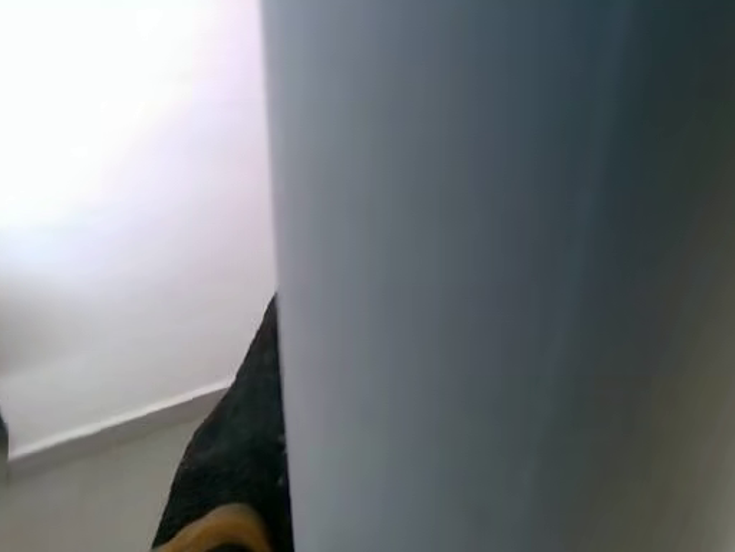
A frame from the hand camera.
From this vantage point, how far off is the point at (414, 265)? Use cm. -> 4.8 centimetres
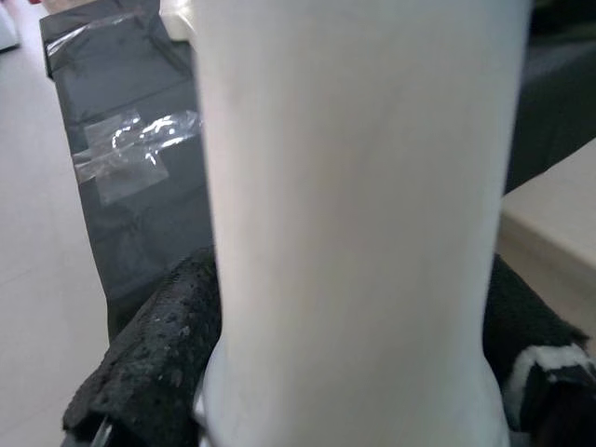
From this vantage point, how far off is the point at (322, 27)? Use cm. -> 6.0 centimetres
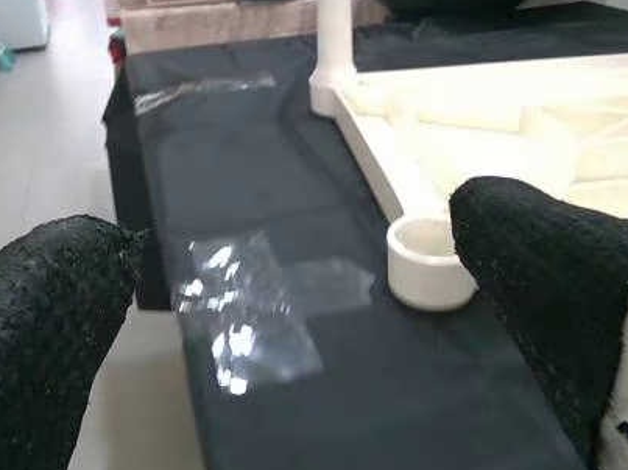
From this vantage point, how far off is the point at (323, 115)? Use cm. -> 66.7 centimetres
